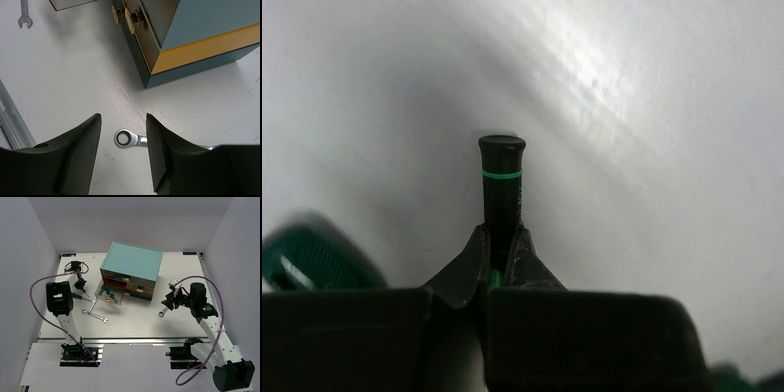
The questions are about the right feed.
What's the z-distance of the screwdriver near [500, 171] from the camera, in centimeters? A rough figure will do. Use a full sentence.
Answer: Along the camera's viewing axis, the screwdriver near [500, 171] is 12 centimeters out.
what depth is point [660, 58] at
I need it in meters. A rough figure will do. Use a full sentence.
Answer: The distance from the camera to point [660, 58] is 0.12 meters.
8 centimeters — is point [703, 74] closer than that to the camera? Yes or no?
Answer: No
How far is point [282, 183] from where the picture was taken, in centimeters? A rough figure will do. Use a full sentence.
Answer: Point [282, 183] is at a depth of 14 centimeters.
